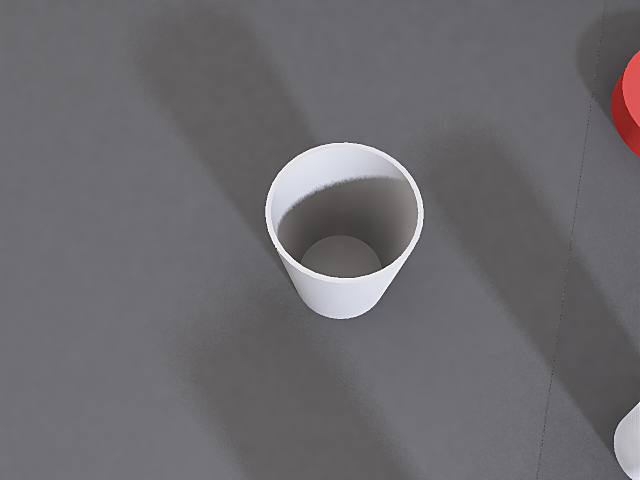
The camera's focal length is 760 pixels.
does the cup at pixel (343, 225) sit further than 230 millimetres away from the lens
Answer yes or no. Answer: Yes
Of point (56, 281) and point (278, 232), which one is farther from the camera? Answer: Point (56, 281)
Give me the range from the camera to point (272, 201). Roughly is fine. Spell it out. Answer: Four hundred twenty-six millimetres
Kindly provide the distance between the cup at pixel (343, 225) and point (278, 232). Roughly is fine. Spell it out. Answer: Seventy-eight millimetres
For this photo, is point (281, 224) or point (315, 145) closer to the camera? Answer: Point (281, 224)
